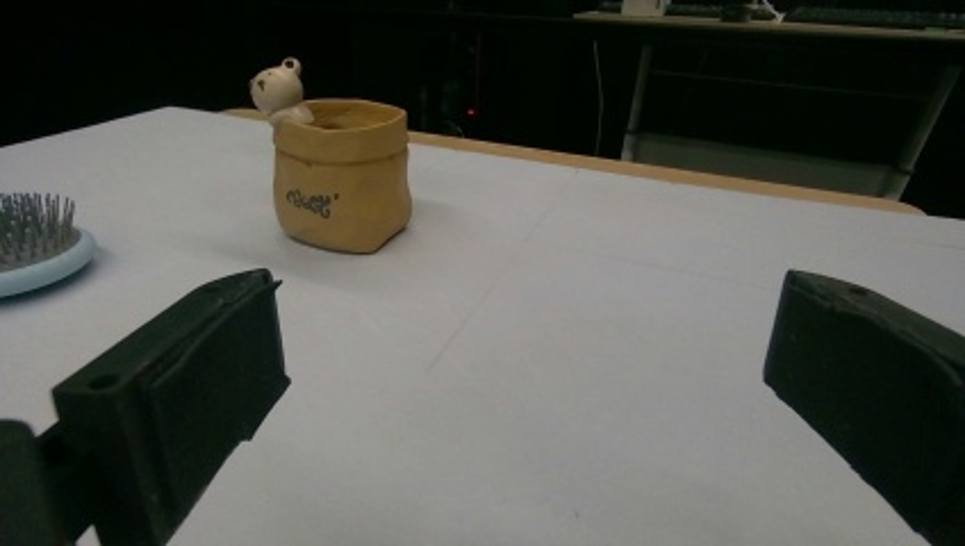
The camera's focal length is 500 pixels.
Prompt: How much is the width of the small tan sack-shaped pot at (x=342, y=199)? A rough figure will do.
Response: 8 centimetres

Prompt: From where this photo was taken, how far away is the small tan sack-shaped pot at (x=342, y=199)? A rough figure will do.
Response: 28 centimetres

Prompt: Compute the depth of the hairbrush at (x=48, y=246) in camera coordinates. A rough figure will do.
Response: 26 centimetres

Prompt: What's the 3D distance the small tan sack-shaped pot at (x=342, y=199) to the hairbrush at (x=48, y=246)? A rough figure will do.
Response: 16 centimetres

